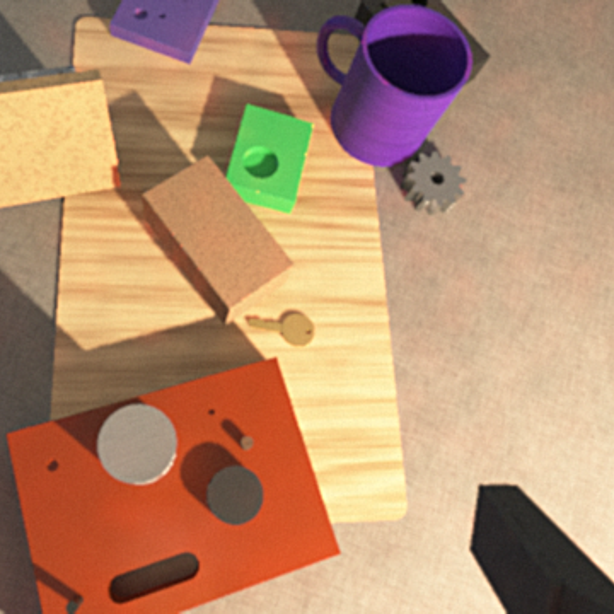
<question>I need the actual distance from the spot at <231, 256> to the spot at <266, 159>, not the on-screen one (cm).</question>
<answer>10.9 cm</answer>
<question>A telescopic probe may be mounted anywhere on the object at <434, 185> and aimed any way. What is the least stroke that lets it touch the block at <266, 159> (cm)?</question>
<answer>8.7 cm</answer>
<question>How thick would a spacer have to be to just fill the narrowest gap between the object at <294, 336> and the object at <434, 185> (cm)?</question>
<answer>14.0 cm</answer>
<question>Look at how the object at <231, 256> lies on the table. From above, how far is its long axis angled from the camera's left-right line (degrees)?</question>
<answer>51°</answer>
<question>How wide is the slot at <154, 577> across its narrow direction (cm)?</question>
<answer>1.7 cm</answer>
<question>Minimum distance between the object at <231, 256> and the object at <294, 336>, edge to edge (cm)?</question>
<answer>0.7 cm</answer>
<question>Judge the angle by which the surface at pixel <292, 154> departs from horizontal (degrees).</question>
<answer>0°</answer>
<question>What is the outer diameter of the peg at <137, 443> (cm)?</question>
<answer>4.6 cm</answer>
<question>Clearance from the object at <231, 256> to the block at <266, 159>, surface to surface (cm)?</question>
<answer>0.5 cm</answer>
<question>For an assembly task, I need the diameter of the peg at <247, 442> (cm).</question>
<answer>0.8 cm</answer>
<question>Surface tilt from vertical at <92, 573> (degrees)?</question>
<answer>90°</answer>
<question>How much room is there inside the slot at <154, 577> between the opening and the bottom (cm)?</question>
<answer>2.6 cm</answer>
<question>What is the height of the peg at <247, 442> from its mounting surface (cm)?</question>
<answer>1.0 cm</answer>
